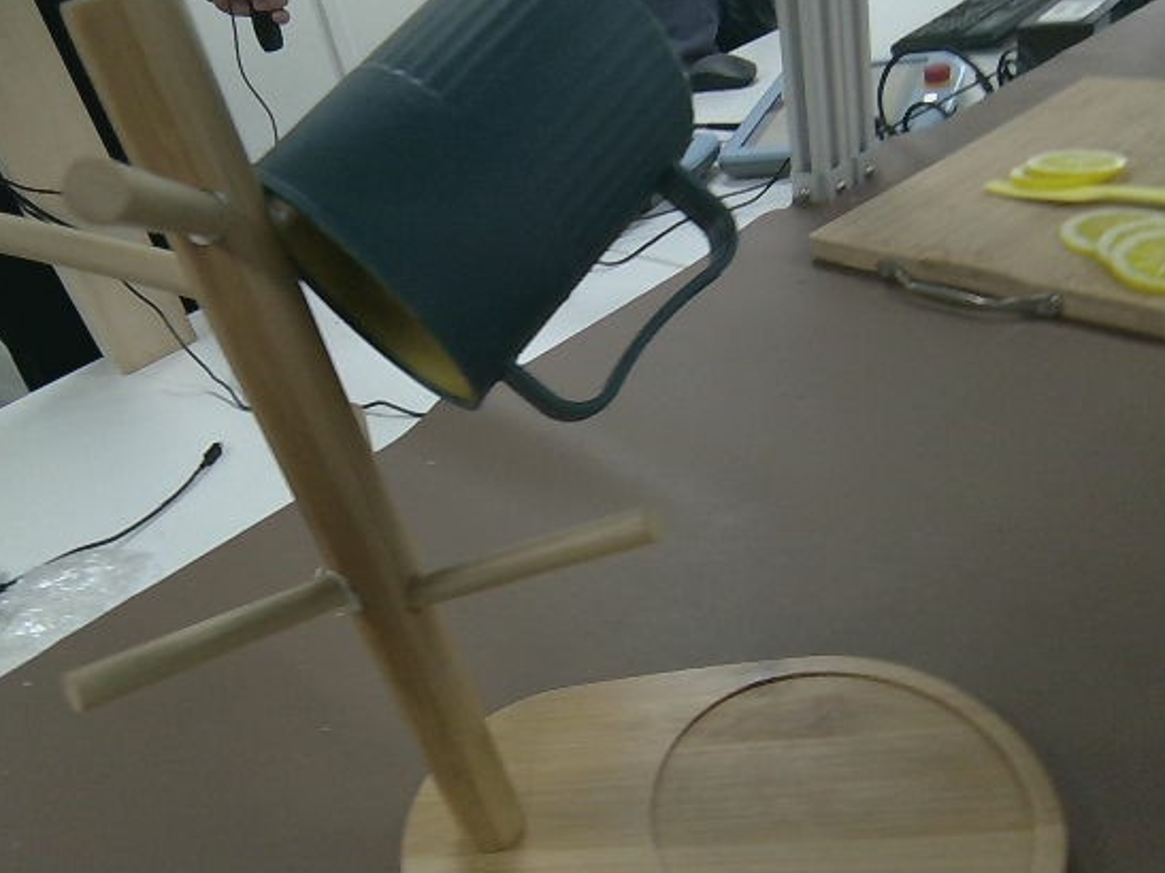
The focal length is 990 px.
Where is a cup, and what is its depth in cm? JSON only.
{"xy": [484, 179], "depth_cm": 23.4}
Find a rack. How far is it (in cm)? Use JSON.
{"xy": [735, 837], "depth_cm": 33.2}
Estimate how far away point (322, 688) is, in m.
0.454
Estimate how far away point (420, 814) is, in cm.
37.1
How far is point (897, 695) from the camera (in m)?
0.360
